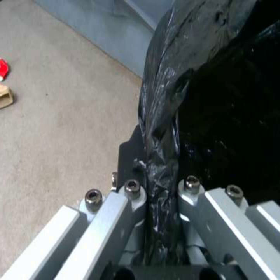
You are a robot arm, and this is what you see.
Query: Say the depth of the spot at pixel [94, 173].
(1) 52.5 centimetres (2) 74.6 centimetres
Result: 1
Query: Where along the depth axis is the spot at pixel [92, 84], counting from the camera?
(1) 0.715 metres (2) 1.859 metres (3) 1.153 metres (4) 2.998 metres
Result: 1
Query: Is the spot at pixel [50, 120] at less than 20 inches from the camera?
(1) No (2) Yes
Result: 1
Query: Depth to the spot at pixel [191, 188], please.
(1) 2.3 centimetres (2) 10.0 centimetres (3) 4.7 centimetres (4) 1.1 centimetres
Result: 2
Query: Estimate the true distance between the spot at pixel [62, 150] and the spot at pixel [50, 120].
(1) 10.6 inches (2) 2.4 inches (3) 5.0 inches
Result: 3
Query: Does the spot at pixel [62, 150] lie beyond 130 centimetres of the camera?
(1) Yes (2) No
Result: 2
